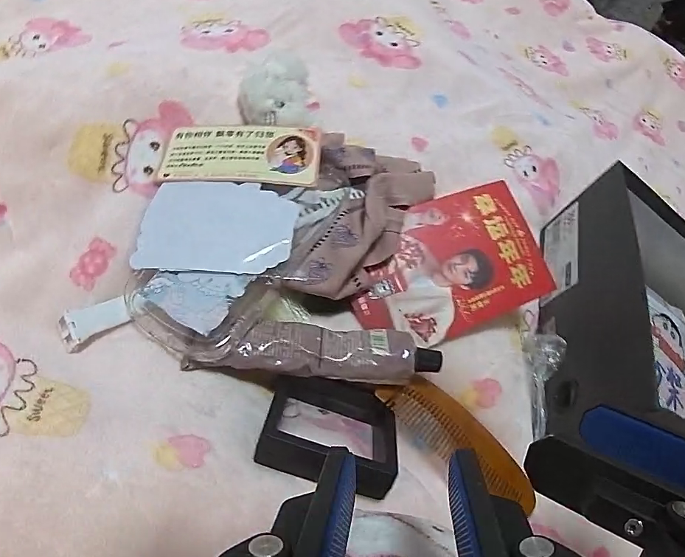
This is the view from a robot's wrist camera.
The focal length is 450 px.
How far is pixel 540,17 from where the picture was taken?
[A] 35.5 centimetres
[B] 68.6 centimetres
B
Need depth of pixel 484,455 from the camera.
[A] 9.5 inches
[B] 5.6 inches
A
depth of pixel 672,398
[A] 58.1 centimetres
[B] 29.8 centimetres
B
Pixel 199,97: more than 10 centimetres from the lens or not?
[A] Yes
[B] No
A
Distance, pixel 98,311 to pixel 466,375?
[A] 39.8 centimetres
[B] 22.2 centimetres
B
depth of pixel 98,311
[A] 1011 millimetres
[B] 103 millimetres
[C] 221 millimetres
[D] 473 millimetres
C
